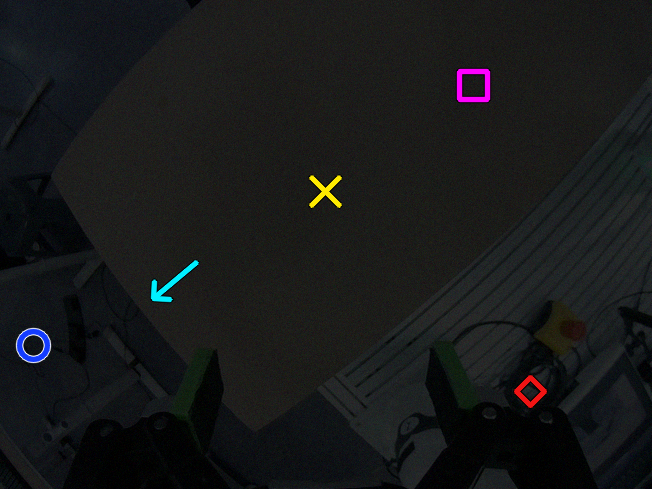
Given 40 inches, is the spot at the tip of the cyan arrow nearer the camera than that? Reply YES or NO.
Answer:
YES
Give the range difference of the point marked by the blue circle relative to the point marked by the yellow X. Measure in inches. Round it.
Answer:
About 42 inches
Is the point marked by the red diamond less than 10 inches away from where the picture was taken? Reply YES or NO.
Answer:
NO
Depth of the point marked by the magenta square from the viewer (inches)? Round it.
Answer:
About 19 inches
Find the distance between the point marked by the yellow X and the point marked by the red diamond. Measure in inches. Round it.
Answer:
About 23 inches
